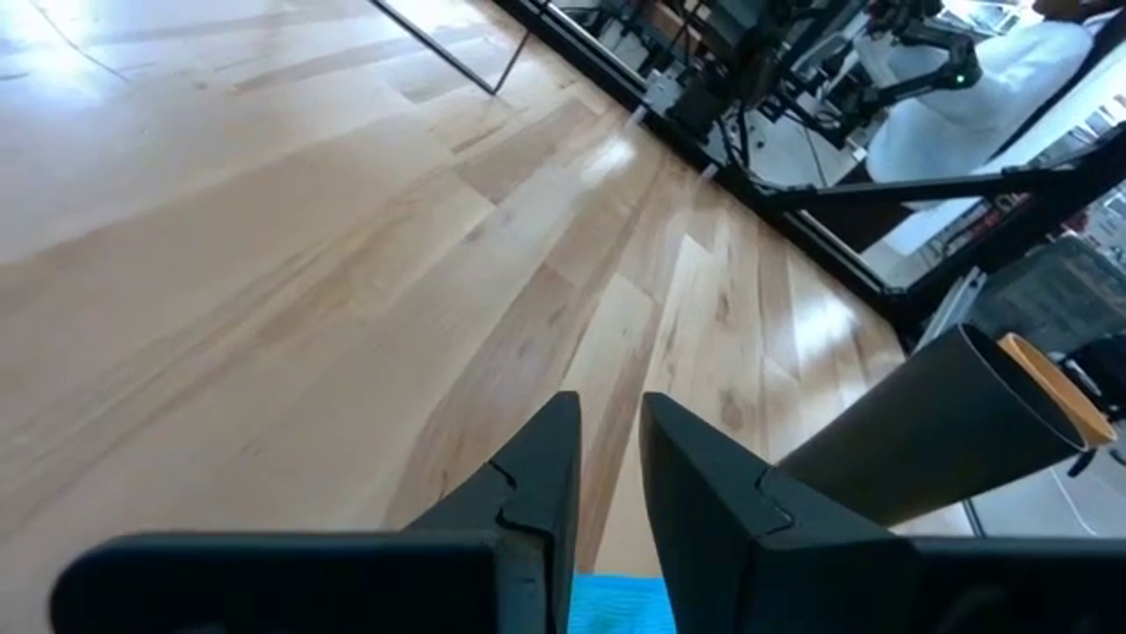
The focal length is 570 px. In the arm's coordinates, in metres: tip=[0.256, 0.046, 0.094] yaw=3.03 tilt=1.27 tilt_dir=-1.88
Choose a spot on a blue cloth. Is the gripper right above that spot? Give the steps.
Blue cloth: at (620, 604)
Going straight down, the gripper lands at: (394, 630)
Gap right in the picture ~ 0.083 m
Gap up in the picture ~ 0.023 m
Picture right, in the arm's axes = (cos(yaw), sin(yaw)) = (cos(3.03), sin(3.03)) = (-0.994, 0.111)
Picture up, in the arm's axes = (-sin(yaw), cos(yaw)) = (-0.111, -0.994)
Move = gap right * picture right + gap up * picture up = 0.083 * (-0.994, 0.111) + 0.023 * (-0.111, -0.994) = (-0.085, -0.014) m
Target = tip + move = (0.256, 0.046) + (-0.085, -0.014) = (0.171, 0.032) m
Length of the move = sqrt((-0.085)**2 + (-0.014)**2) = 0.086 m
Lined up (within 0.02 m)? 0.086 >= 0.02, so no
